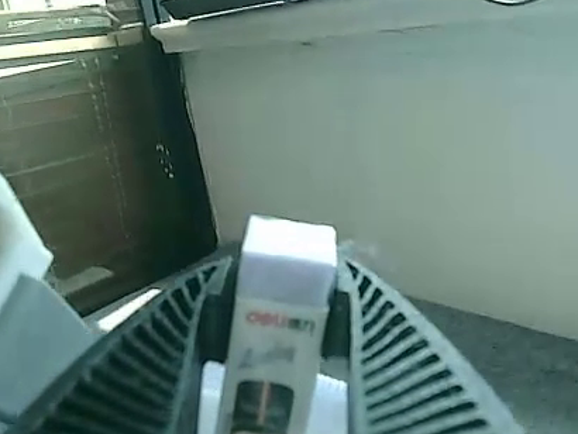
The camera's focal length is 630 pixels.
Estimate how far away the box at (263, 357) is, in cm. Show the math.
True size: about 1.7 cm
Edge pixels: (227, 352), (317, 365)
Size in the image = sqrt((317 - 227)^2 + (365 - 352)^2) = 91 px
Depth = focal length * true size / size in the image = 630 * 1.7 / 91 = 11.8 cm
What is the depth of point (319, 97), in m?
0.575
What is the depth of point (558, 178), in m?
0.440
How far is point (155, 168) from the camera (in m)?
0.722
